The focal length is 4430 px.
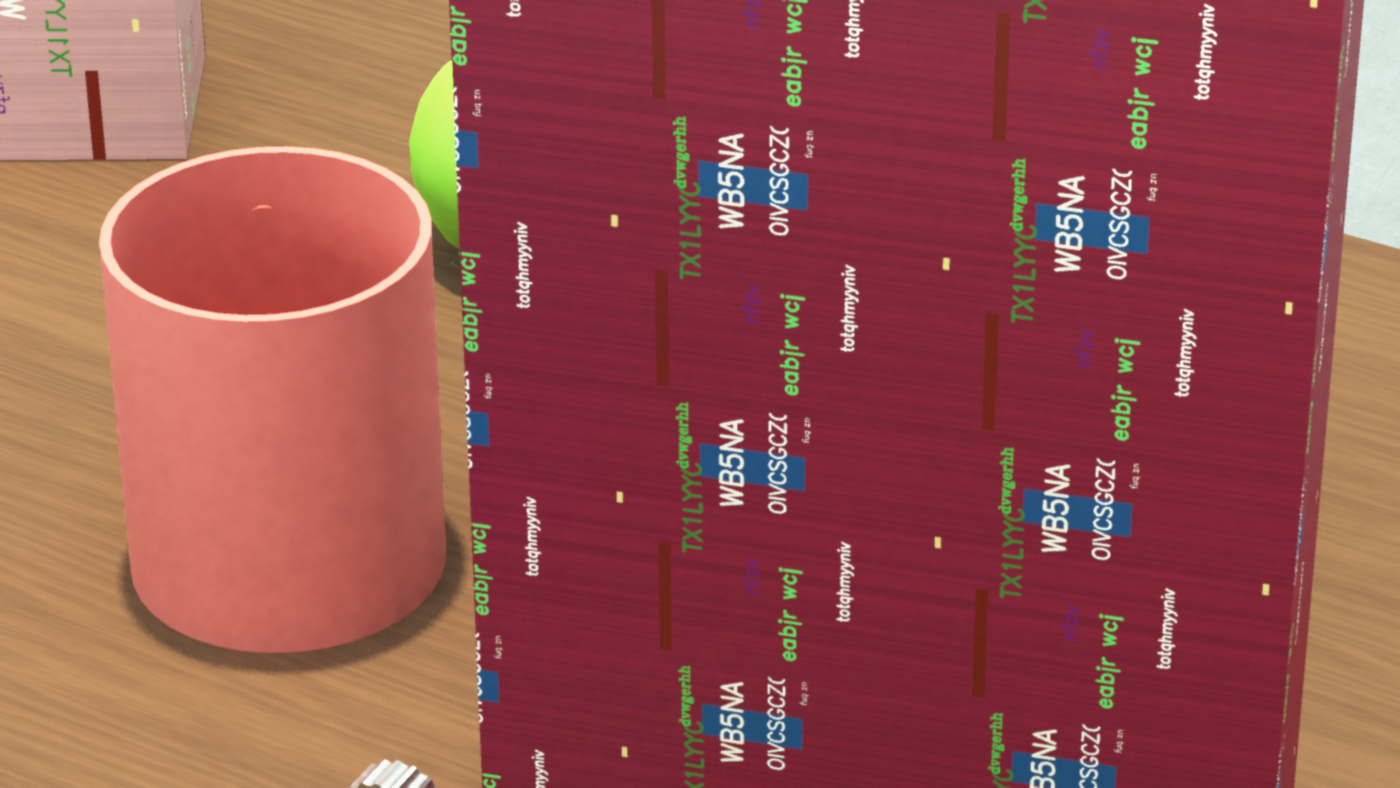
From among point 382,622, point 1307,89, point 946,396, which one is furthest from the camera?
point 382,622

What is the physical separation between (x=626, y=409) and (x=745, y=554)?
48 mm

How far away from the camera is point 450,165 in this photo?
4.534 ft

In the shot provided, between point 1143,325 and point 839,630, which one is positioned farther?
point 839,630

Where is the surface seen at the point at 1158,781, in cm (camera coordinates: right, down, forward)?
(11.3, 9.6, 109.2)

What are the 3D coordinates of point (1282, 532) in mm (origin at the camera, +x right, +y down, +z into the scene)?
(137, 33, 1042)

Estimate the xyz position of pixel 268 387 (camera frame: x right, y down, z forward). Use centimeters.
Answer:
(-11.7, -0.2, 120.4)

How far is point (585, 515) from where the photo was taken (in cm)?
109.1

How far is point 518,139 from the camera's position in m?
1.035

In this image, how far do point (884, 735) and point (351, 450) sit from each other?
0.198 m

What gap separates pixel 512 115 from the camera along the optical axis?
1.032 metres

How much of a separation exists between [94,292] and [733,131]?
443 mm

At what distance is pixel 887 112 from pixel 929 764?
0.613 ft

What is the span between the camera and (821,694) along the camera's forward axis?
1.103m

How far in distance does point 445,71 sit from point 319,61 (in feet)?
0.475

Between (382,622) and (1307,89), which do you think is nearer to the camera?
(1307,89)

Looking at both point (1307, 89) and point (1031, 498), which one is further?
point (1031, 498)

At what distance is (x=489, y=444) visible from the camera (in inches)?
42.77

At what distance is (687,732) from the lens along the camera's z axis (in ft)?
3.677

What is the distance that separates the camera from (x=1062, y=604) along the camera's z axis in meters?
1.070

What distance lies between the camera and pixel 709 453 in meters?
1.071

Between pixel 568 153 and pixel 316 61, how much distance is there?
515mm

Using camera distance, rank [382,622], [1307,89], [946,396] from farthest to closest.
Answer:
[382,622]
[946,396]
[1307,89]
